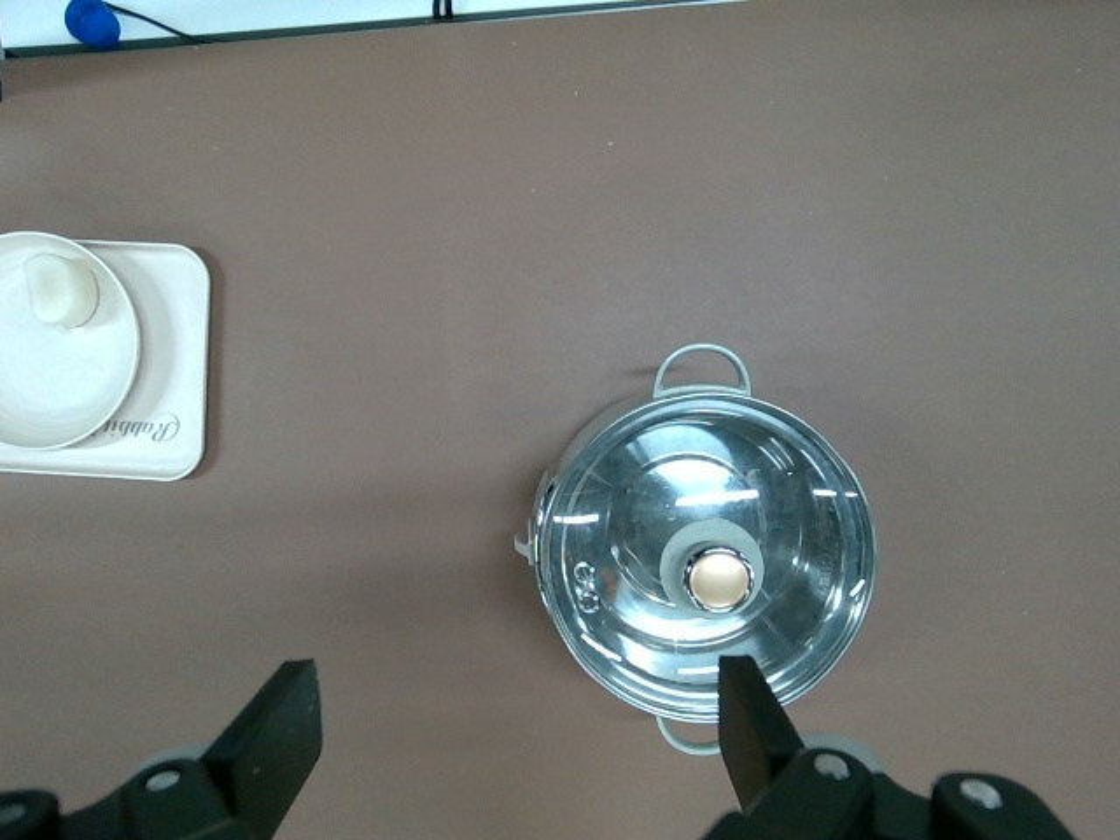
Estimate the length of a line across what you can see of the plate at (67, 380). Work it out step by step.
Real size: about 18.9 cm
Opposite edges: (69, 445), (70, 240)
Size in pixels = sqrt((70 - 69)^2 + (445 - 240)^2) = 205 px
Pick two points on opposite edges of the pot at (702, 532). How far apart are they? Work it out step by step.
Real size: about 24.5 cm
Opposite edges: (586, 670), (820, 436)
Size in pixels = sqrt((820 - 586)^2 + (670 - 436)^2) = 331 px
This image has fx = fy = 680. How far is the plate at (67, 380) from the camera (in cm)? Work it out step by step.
Depth = focal length * real size / size in pixels = 680 * 18.9 / 205 = 62.7 cm
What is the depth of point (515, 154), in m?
0.616
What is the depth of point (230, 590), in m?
0.641
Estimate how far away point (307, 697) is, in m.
0.142
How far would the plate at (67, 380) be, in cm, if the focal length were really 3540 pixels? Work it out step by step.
Depth = focal length * real size / size in pixels = 3540 * 18.9 / 205 = 326.4 cm
